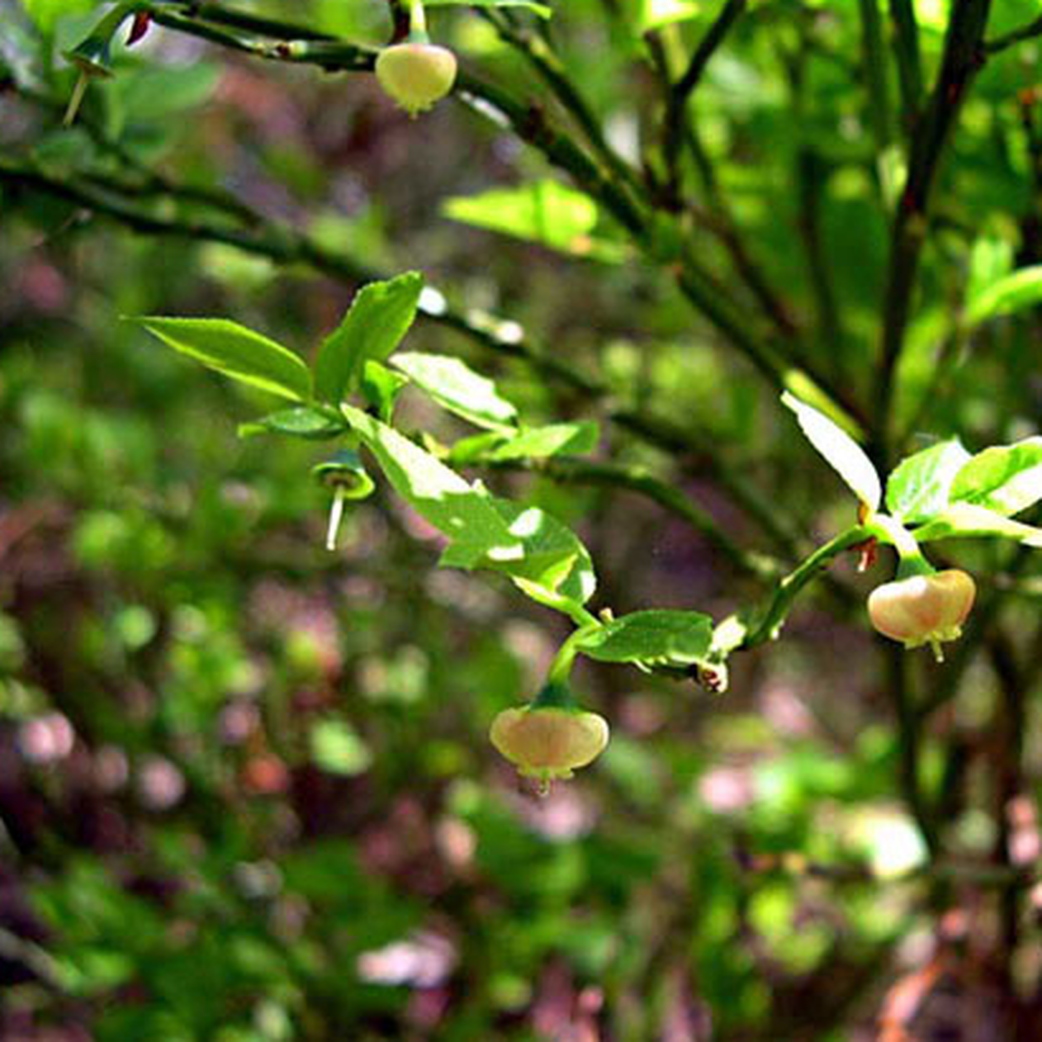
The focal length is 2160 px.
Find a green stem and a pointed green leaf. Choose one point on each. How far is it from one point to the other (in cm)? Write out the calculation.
Green stem: at (799, 584), depth ~ 11.4 cm
Pointed green leaf: at (482, 521), depth ~ 11.0 cm
Offset across the image ~ 1.7 cm
Depth offset = 11.4 - 11.0 = 0.4 cm
Total distance = sqrt(offset across the image**2 + depth offset**2) = sqrt(1.7**2 + 0.4**2) = 1.7 cm
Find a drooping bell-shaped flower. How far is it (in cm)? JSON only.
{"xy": [548, 739], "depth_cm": 11.6}
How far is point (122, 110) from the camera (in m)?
0.159
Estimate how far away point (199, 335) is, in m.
0.118
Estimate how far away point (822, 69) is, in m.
0.174
